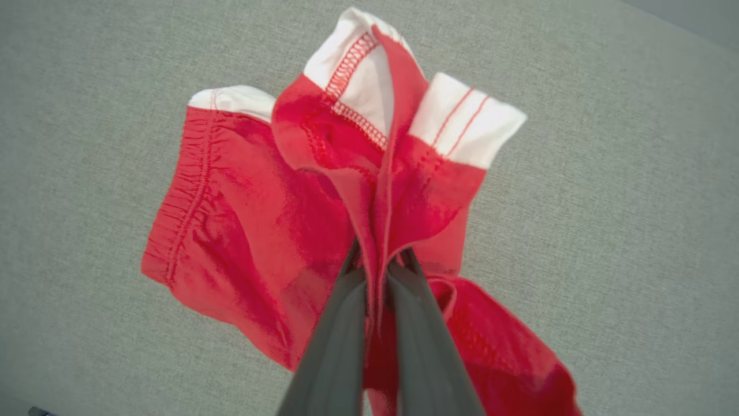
Would you say point <640, 66> or point <182, 282> is farther from the camera?
Answer:
point <640, 66>
If you measured straight from the shorts seen at <243, 219> to point <284, 65> with a ruler, what would you get?
Answer:
approximately 11.7 centimetres
What's the length of the vector from point <640, 66> to point <537, 176>?
Answer:
approximately 13.9 centimetres
How far from the camera would you say the shorts seen at <243, 219> is?
Answer:
approximately 17.4 centimetres
please estimate depth for point <620, 244>
Answer:
approximately 21.2 centimetres
